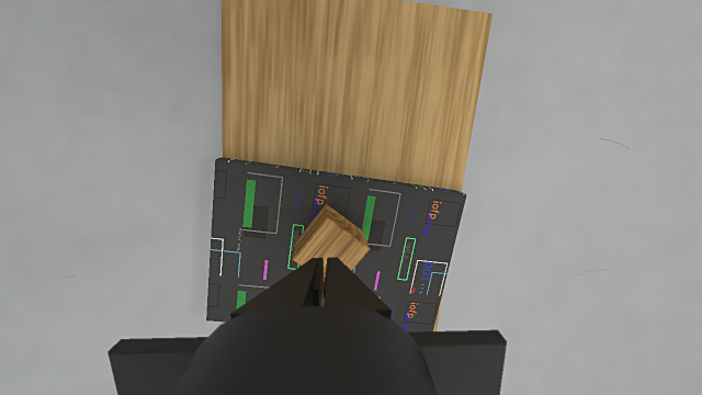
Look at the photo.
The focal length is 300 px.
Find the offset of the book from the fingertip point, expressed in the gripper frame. Left 3.2 cm, up 1.2 cm and forward 9.4 cm.
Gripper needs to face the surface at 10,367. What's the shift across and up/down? Left 29.2 cm and down 14.0 cm.
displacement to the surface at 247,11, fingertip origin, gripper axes Left 6.1 cm, up 15.3 cm and forward 10.8 cm.
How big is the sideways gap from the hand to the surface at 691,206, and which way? Right 35.7 cm.
